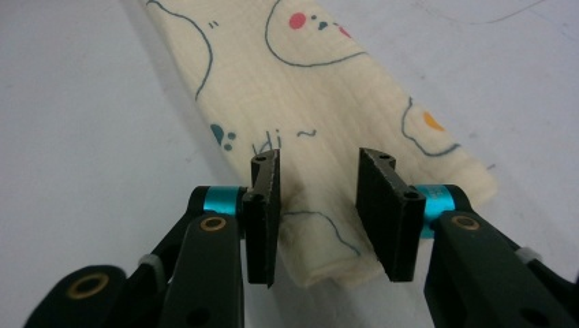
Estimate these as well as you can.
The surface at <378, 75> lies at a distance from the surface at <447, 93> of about 3.1 cm.
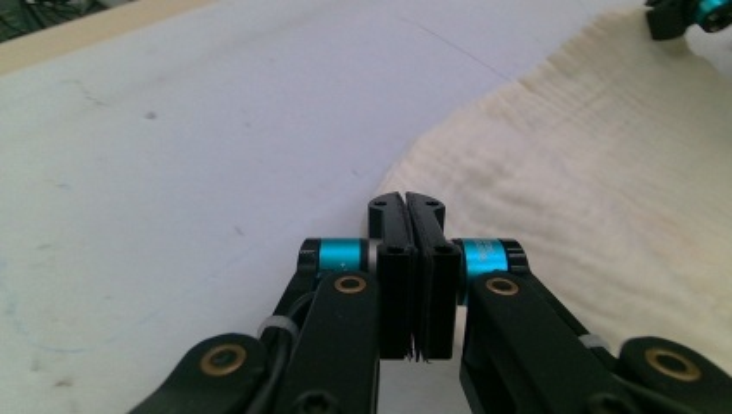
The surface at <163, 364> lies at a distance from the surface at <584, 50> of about 30.6 cm.
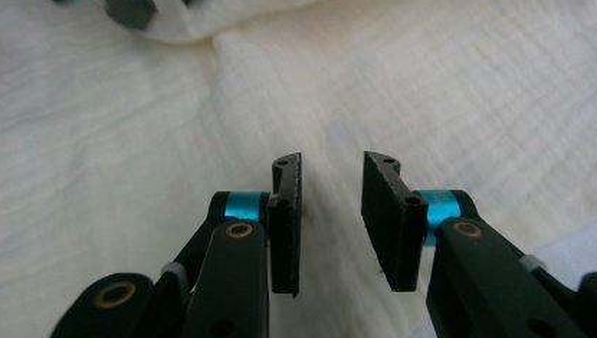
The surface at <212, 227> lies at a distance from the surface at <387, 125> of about 8.7 cm.
